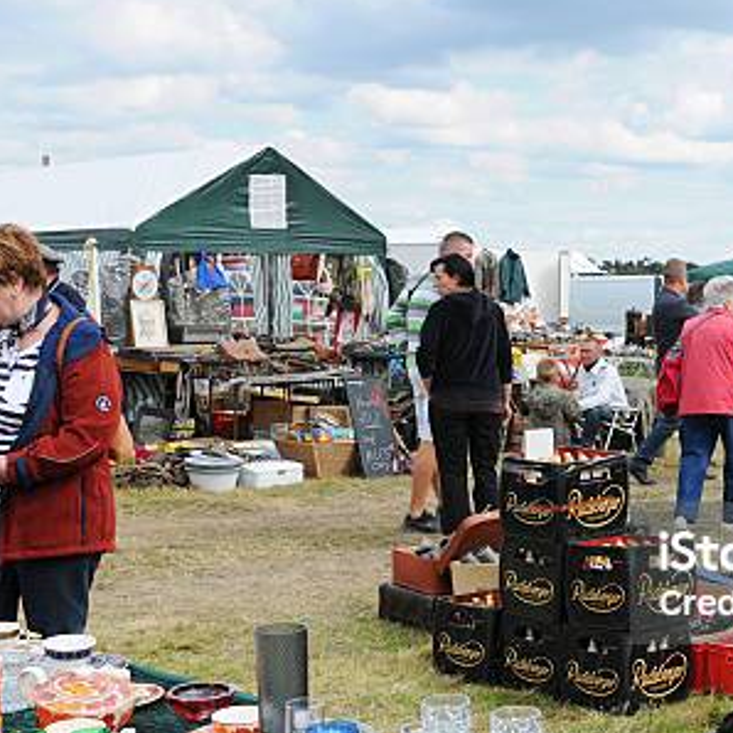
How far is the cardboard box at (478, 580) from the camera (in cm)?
546.1
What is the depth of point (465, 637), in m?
5.15
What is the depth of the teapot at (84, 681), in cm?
273.1
